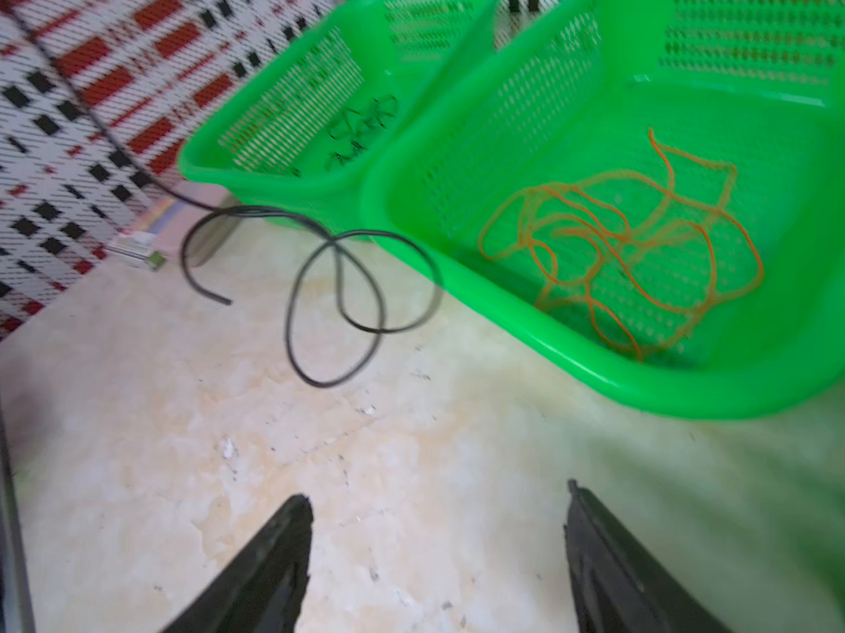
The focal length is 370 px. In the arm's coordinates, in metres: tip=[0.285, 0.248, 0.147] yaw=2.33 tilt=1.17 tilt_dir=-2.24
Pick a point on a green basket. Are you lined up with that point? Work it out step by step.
Green basket: pixel (799, 87)
Spot straight below the gripper: (514, 582)
Error right in the image ≈ 0.278 m
Error up in the image ≈ 0.312 m
Image right, in the arm's axes = (cos(yaw), sin(yaw)) = (cos(2.33), sin(2.33)) = (-0.688, 0.725)
Image up, in the arm's axes = (-sin(yaw), cos(yaw)) = (-0.725, -0.688)
Move = error right × image right + error up × image up = 0.278 × (-0.688, 0.725) + 0.312 × (-0.725, -0.688) = (-0.417, -0.013) m
New position = tip + move = (0.285, 0.248) + (-0.417, -0.013) = (-0.132, 0.235) m
Distance to move = √((-0.417)² + (-0.013)²) = 0.417 m
Lined up (within 0.02 m)? 0.417 ≥ 0.02, so no
